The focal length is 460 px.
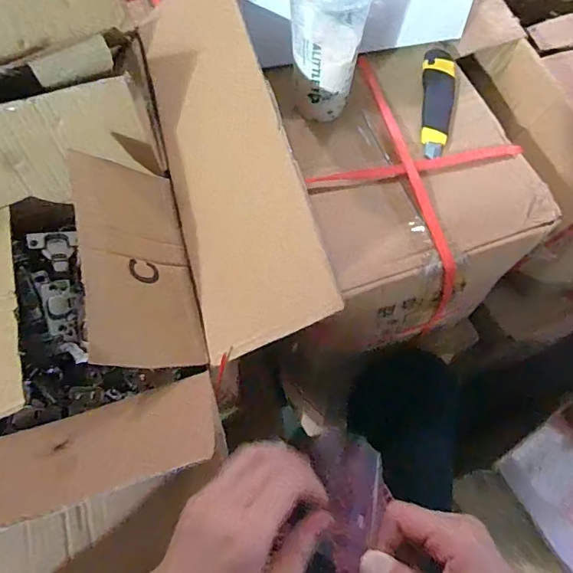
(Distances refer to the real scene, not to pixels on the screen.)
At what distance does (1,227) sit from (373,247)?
0.382 metres

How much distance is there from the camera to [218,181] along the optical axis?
46.4 cm

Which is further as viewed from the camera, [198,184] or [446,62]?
[446,62]

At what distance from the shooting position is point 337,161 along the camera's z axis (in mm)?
546

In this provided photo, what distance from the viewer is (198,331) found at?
1.480ft

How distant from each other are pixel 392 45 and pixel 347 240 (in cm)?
29.6

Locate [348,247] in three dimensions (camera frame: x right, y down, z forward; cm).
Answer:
(6.7, -4.1, 49.2)

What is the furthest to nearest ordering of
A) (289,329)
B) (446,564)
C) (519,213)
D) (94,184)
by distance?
1. (519,213)
2. (94,184)
3. (289,329)
4. (446,564)

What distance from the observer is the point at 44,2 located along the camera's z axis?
1.885ft

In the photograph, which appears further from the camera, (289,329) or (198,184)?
(198,184)

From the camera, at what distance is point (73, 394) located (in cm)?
49.5

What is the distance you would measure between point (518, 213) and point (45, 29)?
24.39 inches

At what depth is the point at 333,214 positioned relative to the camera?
506mm

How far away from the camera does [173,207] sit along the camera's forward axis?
49.8cm

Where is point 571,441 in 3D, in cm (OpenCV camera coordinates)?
(46.9, 25.5, 75.6)

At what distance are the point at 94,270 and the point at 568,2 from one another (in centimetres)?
94.9

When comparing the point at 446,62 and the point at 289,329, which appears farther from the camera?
the point at 446,62

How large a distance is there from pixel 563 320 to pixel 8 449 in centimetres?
79.8

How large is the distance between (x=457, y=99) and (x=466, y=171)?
0.340ft

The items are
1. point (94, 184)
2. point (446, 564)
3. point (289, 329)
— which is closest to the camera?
point (446, 564)

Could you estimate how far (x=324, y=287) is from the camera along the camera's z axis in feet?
1.279

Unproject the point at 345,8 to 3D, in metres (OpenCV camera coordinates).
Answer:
(0.057, -0.268, 0.442)

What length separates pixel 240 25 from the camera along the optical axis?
1.599 feet
